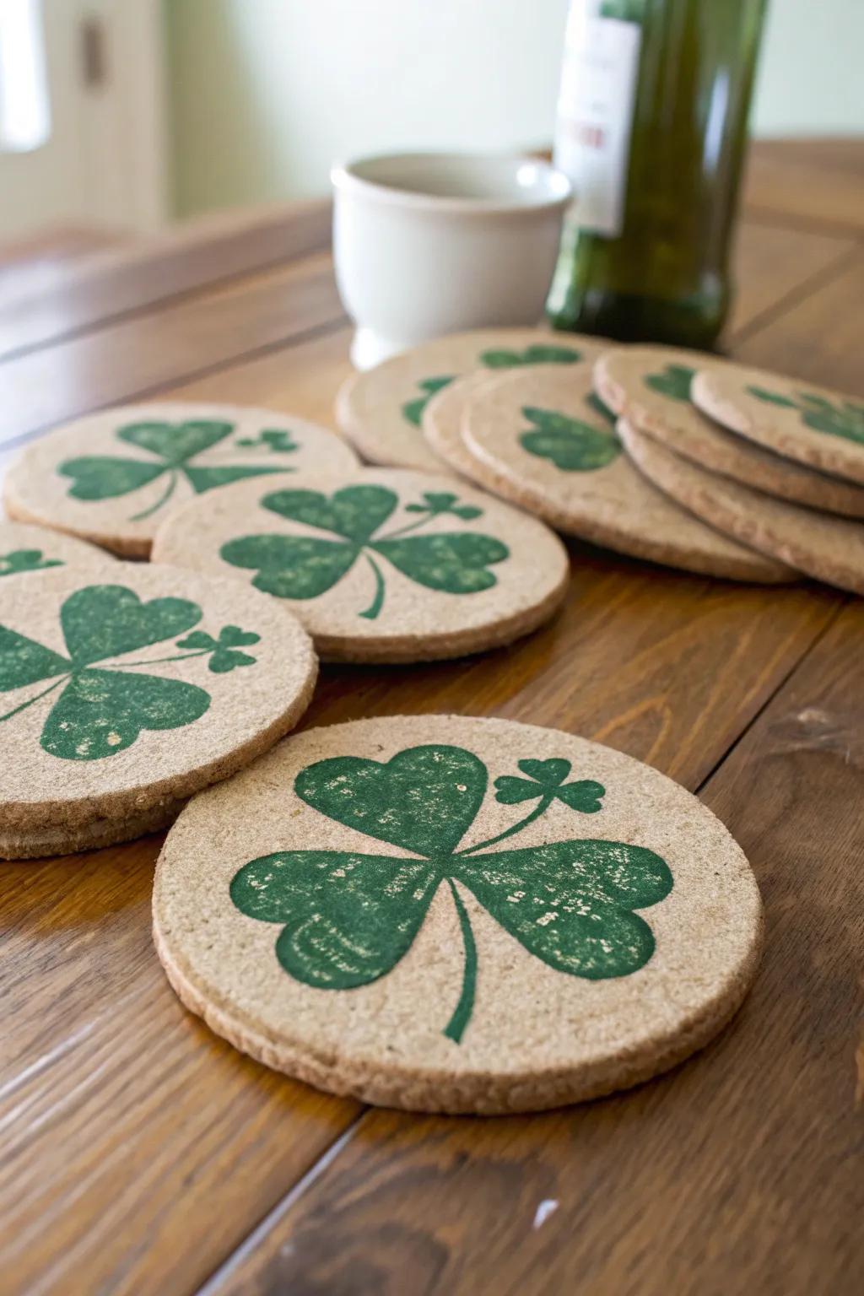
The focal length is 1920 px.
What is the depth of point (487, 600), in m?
0.452
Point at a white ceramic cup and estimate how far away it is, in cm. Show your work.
Location: (443, 244)
Endpoints: (337, 280), (568, 202)
Span in pixels = sqrt((568 - 337)^2 + (280 - 202)^2) = 244 px
Physical span: about 7.5 cm
Depth = focal length * physical span / span in pixels = 1920 * 7.5 / 244 = 59.0 cm
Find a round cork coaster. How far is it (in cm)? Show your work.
Location: (459, 913)
Endpoints: (153, 897), (759, 933)
Span in pixels = sqrt((759 - 153)^2 + (933 - 897)^2) = 607 px
Physical span: about 11.1 cm
Depth = focal length * physical span / span in pixels = 1920 * 11.1 / 607 = 35.1 cm
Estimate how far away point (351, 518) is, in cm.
48.4
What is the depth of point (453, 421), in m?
0.526
